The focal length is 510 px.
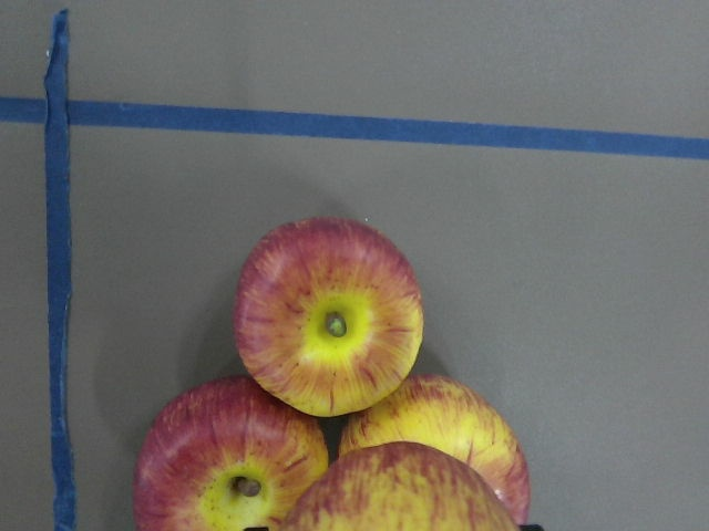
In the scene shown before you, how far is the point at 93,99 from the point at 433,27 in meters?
0.145

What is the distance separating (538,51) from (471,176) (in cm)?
6.3

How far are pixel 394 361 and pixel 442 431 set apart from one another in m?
0.031

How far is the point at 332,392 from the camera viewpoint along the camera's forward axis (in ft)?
0.562

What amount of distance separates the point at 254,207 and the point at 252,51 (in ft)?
0.212

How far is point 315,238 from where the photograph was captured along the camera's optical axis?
168mm

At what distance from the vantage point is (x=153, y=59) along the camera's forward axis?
0.688 feet

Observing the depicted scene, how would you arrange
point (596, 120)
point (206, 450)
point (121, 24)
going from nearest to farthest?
point (206, 450)
point (121, 24)
point (596, 120)

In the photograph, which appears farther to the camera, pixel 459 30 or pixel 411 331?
pixel 459 30

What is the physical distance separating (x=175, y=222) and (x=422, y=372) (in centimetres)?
12.7

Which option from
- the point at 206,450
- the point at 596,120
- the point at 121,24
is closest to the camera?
the point at 206,450

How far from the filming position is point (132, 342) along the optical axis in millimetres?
220

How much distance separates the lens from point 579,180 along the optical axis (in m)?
0.235

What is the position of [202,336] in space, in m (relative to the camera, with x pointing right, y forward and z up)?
(-0.066, 0.222, -0.030)

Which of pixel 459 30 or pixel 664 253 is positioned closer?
pixel 459 30

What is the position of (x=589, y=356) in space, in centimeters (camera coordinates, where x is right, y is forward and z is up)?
(11.2, 24.5, -4.2)

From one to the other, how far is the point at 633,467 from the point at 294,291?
20.2 centimetres

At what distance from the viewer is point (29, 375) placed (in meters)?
0.217

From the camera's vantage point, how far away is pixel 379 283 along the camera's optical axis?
170 mm

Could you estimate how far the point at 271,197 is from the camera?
220 millimetres

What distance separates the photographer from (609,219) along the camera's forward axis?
239 millimetres

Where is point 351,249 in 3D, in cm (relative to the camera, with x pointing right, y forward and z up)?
(-0.1, 16.8, 0.6)

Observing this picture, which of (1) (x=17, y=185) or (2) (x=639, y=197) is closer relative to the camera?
(1) (x=17, y=185)
